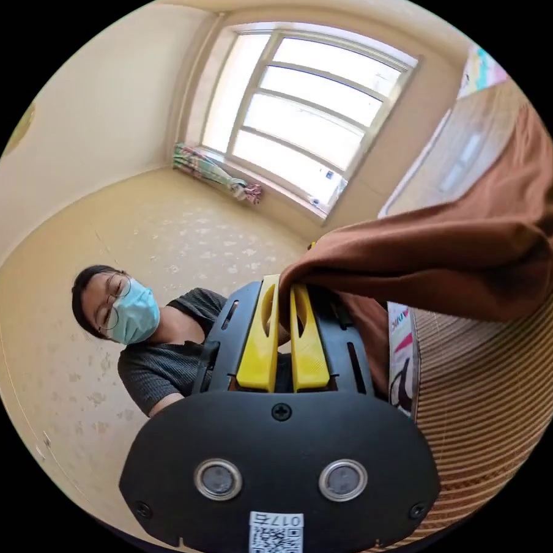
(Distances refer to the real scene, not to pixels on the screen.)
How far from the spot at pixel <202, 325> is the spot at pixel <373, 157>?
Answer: 64.5 inches
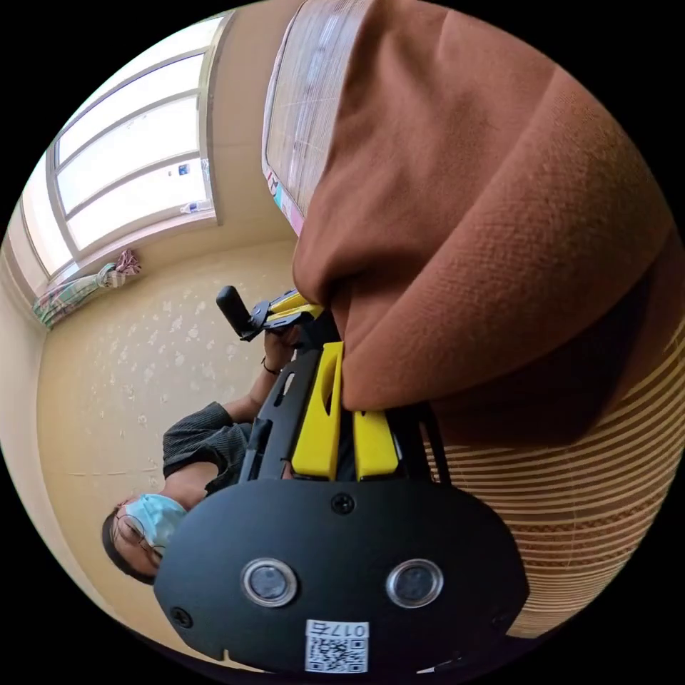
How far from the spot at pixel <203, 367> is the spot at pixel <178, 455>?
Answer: 28.0 inches
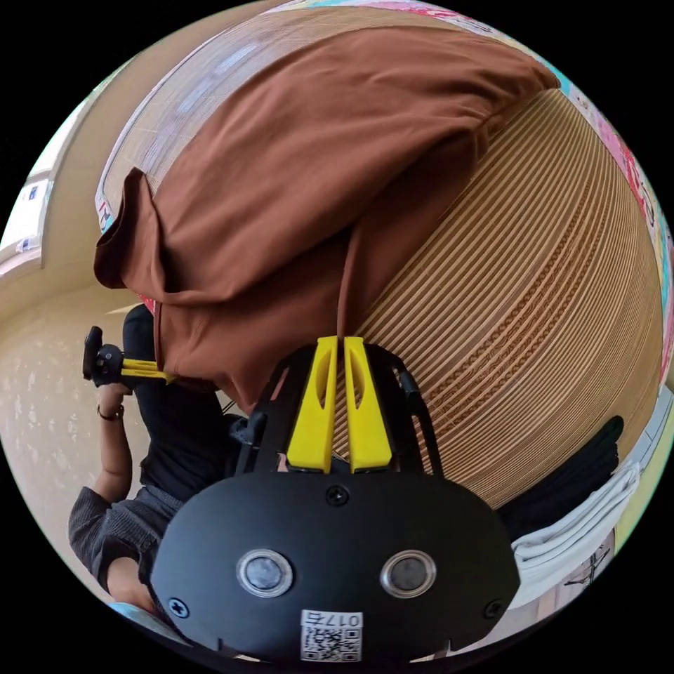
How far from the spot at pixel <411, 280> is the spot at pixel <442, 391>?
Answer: 4.6 inches
